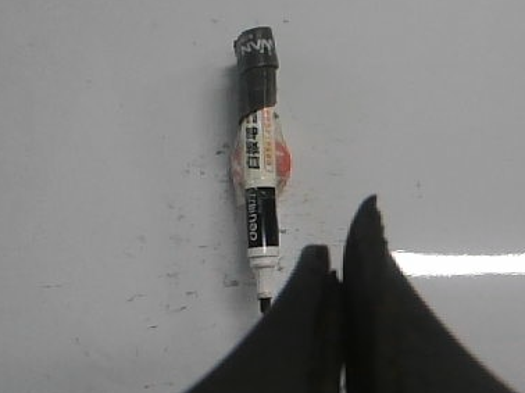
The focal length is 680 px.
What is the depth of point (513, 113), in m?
0.362
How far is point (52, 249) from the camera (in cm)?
33.3
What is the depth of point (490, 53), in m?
0.369
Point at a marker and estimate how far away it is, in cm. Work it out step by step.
Location: (261, 161)
Endpoints: (232, 169), (289, 169)
Size in the image = 289 - 232 = 57 px
Physical size ~ 2.8 cm
Distance = focal length * physical size / size in the image = 680 * 2.8 / 57 = 33.4 cm
